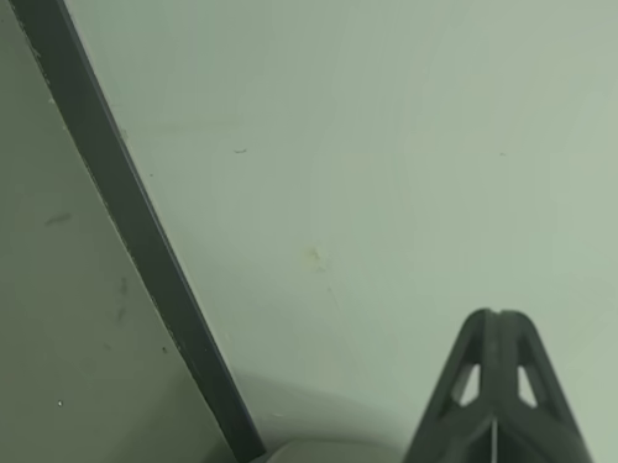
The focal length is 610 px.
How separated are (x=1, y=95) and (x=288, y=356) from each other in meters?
0.37

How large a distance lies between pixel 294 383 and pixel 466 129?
14.65 inches

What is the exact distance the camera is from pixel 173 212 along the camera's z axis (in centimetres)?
67.7

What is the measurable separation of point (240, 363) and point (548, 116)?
45.2 centimetres

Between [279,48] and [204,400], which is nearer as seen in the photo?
[279,48]

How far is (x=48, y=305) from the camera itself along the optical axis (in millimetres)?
675

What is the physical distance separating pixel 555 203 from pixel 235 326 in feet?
1.26

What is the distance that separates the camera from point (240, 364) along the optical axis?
749 mm

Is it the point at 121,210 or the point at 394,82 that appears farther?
the point at 121,210

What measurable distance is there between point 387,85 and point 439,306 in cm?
23.1

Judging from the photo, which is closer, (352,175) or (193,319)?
(352,175)

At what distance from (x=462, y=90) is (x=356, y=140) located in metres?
0.11

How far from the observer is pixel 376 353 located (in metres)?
0.68

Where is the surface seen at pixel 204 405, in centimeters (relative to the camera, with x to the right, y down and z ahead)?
(-13.7, 23.5, 85.4)

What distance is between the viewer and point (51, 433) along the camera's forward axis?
0.65m

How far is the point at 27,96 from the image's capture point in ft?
2.22

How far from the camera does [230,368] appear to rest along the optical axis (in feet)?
2.49

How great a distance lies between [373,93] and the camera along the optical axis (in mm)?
554

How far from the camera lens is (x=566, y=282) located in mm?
570

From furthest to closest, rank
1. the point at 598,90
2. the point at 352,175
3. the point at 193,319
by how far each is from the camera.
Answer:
the point at 193,319 > the point at 352,175 > the point at 598,90

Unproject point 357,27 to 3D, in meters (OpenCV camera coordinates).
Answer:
(0.042, -0.170, 0.535)

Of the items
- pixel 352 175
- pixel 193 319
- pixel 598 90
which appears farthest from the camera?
pixel 193 319

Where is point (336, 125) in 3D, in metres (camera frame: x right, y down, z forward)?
(0.027, -0.096, 0.579)
